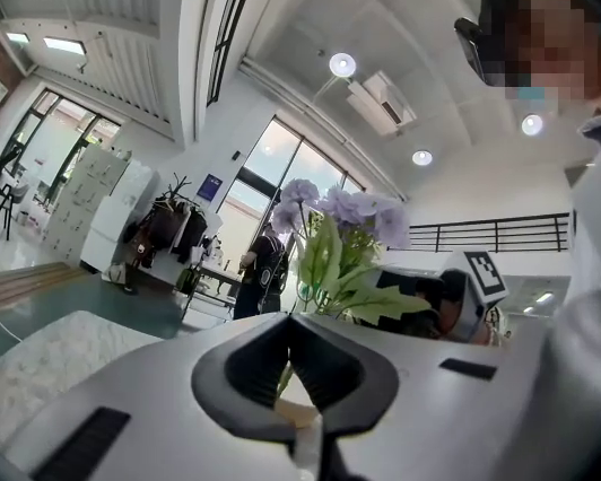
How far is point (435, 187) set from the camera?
15.056ft

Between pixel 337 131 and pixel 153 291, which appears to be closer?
pixel 153 291

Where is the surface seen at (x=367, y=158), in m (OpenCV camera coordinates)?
(1.919, -2.272, 4.364)

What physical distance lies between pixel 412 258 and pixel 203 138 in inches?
234.11

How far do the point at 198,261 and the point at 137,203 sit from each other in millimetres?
1287

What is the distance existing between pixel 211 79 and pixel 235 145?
1.32 m

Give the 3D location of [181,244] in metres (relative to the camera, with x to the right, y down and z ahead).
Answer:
(-1.808, 0.083, 2.262)

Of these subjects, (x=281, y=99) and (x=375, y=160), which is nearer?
(x=281, y=99)

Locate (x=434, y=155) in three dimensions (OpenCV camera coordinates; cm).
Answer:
(436.0, -264.8, 439.6)

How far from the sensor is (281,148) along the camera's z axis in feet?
12.52

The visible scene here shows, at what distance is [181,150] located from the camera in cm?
243.8

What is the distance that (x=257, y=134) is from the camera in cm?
326.8

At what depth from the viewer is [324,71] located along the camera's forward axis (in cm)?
315.7

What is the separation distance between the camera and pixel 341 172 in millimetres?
4853

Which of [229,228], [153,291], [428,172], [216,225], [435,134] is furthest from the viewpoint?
[428,172]

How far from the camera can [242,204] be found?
11.015ft

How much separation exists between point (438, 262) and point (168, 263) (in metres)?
5.99

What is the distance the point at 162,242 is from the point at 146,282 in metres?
0.93

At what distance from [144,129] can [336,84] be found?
4446mm

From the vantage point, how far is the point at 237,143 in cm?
302.6

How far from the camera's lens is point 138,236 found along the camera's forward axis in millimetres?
1651

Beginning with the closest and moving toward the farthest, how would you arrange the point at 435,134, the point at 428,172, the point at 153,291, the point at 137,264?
the point at 137,264 < the point at 153,291 < the point at 435,134 < the point at 428,172

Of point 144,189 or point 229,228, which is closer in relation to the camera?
point 144,189
